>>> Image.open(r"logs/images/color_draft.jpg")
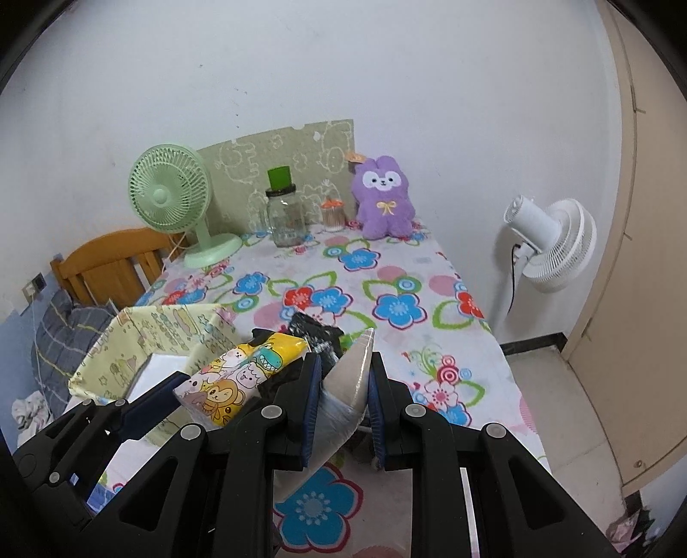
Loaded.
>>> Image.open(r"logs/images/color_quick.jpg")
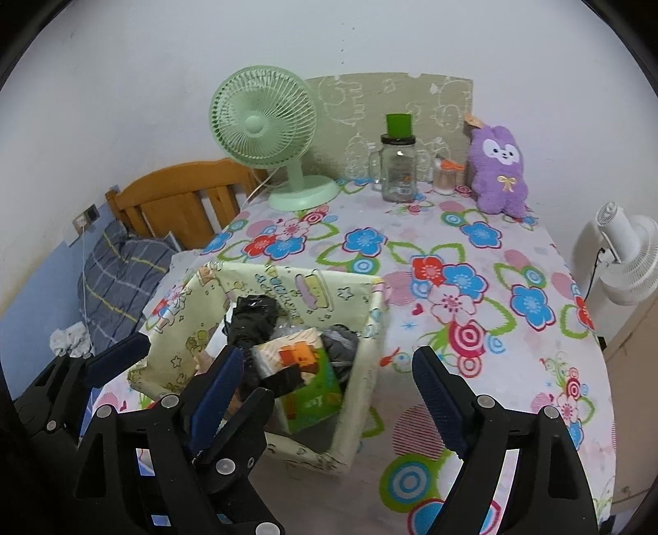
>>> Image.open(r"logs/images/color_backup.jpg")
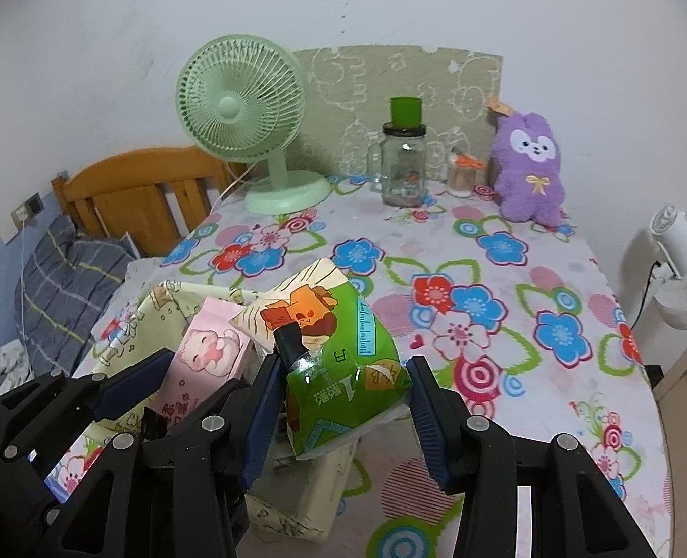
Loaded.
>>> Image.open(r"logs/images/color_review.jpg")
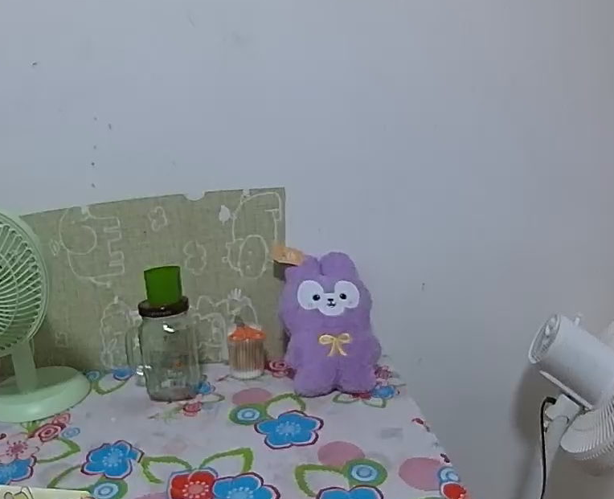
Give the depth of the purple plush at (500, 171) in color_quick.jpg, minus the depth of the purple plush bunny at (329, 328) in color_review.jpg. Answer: -29.6 centimetres.
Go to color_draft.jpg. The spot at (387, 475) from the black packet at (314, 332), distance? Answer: 15.9 centimetres.
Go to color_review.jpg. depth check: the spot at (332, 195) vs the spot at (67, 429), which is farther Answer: The spot at (332, 195).
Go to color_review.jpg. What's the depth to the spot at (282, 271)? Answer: 80.4 centimetres.
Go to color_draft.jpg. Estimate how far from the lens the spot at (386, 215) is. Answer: 57.0 centimetres.
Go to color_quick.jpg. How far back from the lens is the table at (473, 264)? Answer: 34.2 centimetres.
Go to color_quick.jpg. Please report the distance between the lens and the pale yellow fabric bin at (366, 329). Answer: 17.4 centimetres.
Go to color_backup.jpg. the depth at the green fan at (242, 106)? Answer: 37.9 centimetres.
